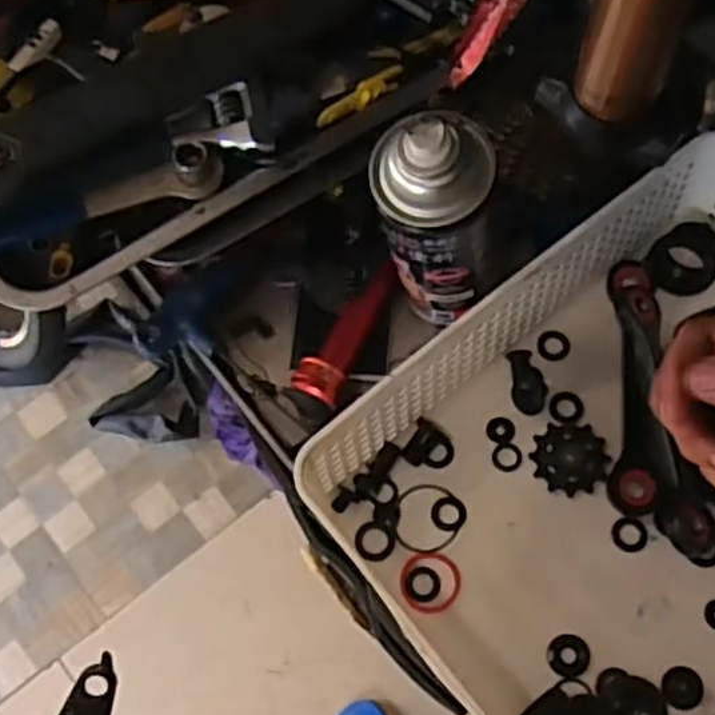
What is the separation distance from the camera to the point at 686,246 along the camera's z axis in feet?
1.814

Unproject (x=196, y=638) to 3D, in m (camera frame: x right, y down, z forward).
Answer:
(-0.262, 0.459, 1.360)

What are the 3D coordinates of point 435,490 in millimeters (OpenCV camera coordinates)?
(47, 80, 501)

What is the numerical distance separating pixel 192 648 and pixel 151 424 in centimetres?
37.6

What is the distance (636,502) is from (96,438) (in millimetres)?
1159

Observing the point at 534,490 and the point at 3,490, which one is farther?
the point at 3,490

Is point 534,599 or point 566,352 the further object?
point 566,352

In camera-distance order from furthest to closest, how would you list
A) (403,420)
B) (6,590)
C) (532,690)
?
(6,590) → (403,420) → (532,690)

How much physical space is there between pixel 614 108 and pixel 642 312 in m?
0.242

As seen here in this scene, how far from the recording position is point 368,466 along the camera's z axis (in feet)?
1.625

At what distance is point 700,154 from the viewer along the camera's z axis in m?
0.513

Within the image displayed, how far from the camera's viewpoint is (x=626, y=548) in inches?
18.86

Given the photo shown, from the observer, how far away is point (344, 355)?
1.760 ft

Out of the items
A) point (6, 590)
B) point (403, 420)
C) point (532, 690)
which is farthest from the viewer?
point (6, 590)

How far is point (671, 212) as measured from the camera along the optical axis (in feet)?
1.809

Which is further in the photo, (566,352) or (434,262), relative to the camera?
(566,352)

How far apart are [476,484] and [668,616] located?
13.1 cm

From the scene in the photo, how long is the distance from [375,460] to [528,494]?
0.305 feet

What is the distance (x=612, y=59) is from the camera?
283 mm

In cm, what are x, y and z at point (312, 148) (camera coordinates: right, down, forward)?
(-2.7, -12.6, 53.3)

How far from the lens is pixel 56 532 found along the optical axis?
1420mm

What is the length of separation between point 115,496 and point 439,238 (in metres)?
1.144

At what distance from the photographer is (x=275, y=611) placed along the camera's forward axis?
1357mm
